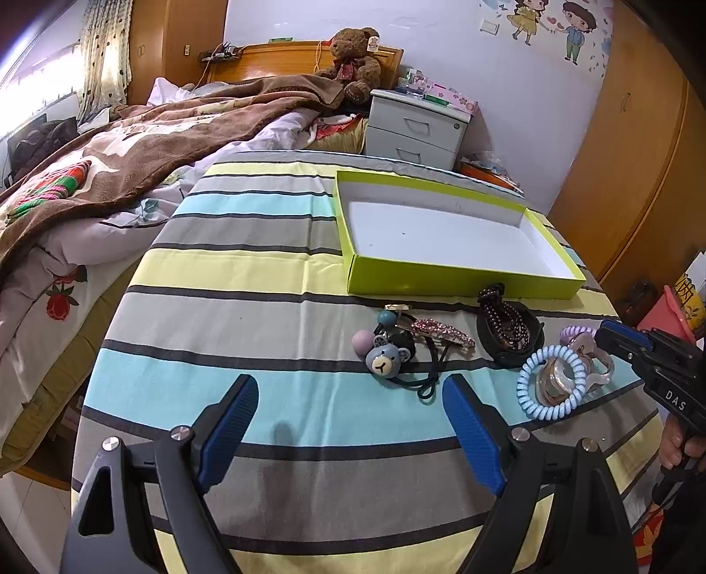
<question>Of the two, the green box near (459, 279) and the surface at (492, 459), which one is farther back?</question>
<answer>The green box near (459, 279).</answer>
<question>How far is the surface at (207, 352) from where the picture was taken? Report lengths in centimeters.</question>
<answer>Approximately 14.7 cm.</answer>
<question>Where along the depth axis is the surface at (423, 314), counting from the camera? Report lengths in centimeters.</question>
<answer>Approximately 19.3 cm.</answer>
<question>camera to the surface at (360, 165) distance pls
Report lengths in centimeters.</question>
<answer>Approximately 36.5 cm.</answer>
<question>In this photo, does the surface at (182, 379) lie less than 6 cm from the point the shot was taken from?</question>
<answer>No.</answer>
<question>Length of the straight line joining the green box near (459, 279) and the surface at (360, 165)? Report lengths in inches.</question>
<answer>Approximately 10.4 in.</answer>
